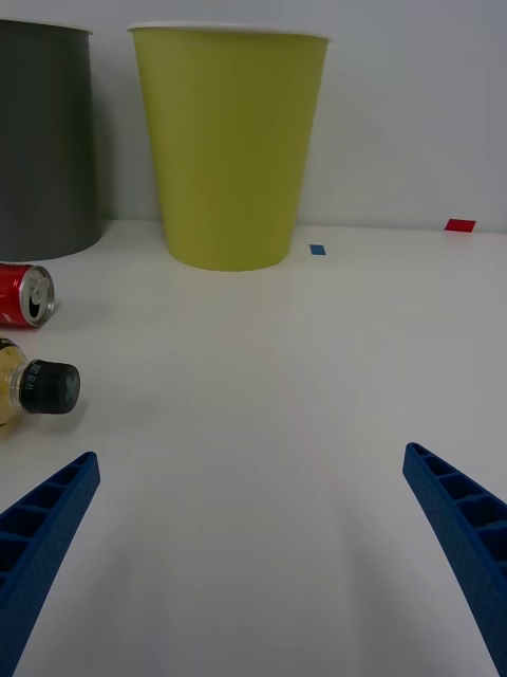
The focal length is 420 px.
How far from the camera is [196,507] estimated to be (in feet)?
0.723

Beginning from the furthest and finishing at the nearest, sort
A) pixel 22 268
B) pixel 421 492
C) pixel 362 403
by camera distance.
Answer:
pixel 22 268 → pixel 362 403 → pixel 421 492

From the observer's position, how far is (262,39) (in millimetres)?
346

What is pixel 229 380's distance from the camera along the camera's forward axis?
1.023ft

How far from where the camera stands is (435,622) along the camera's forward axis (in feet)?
0.584

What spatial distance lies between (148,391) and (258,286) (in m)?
0.198

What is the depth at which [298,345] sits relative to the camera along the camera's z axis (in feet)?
1.169

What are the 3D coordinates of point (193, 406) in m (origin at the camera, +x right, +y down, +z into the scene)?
(-0.040, 0.046, 0.286)

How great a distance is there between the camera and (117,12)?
493mm

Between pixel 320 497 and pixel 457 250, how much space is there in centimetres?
48.0

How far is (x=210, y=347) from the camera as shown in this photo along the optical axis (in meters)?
0.348

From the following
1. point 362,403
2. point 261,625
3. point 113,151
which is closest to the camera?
point 261,625

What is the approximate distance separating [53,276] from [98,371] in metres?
0.193

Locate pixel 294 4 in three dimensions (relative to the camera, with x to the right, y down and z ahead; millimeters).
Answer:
(51, -405, 497)

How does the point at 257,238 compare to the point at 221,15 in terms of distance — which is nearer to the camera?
the point at 257,238

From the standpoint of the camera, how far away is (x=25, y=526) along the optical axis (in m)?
0.115

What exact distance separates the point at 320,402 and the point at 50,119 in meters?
0.393

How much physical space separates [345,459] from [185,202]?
317mm

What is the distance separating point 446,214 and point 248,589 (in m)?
0.635

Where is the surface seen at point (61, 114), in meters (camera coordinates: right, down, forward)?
(-0.199, -0.234, 0.428)

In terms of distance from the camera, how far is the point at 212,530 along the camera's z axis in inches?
8.26

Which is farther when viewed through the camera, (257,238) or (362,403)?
(257,238)

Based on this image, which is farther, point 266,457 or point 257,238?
point 257,238
